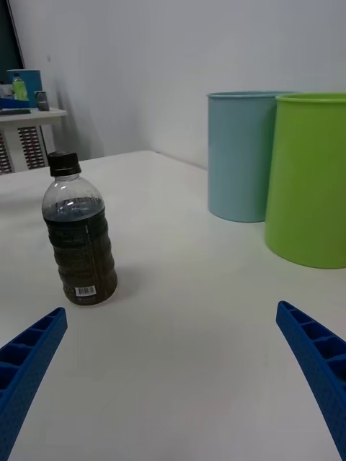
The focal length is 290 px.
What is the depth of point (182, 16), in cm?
74.8
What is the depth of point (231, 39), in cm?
63.5
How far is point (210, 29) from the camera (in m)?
0.68
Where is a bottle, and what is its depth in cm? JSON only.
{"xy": [78, 238], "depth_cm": 30.3}
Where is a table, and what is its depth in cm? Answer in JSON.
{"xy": [187, 360], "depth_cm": 27.8}
